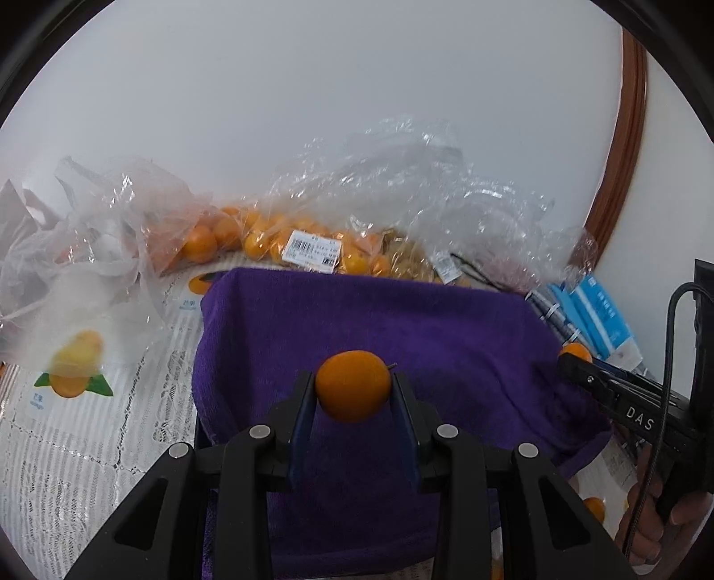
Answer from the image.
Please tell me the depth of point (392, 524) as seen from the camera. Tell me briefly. Estimated at 11.6 centimeters.
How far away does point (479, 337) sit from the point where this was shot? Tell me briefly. Estimated at 26.0 centimeters.
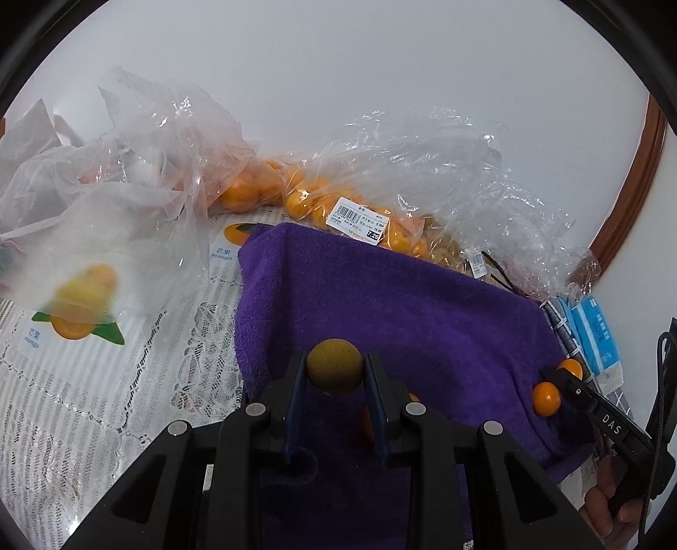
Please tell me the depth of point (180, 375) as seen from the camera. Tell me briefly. Estimated at 11.9 centimeters.
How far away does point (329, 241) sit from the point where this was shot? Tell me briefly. Estimated at 19.2 centimeters.
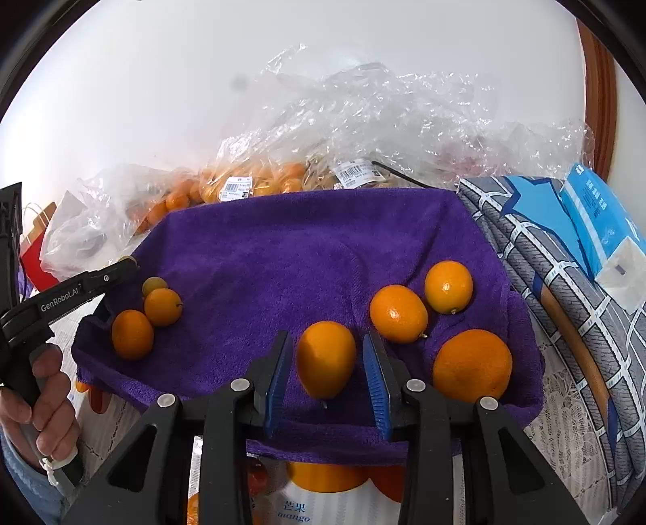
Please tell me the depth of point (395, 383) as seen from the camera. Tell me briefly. Estimated at 8.1 centimeters.
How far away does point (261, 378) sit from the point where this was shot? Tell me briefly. Estimated at 8.3 centimeters.
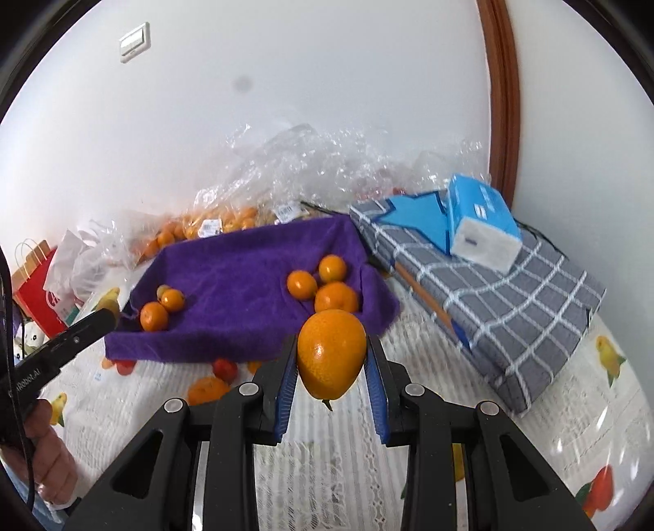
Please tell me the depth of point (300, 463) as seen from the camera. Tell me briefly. Estimated at 15.0 centimeters.
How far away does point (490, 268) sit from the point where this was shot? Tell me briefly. Estimated at 27.1 centimeters.
